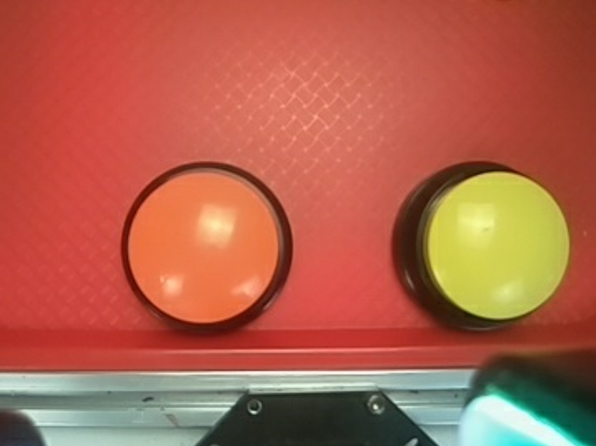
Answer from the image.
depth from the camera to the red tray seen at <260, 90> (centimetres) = 29.6
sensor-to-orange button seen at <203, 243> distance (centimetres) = 25.2
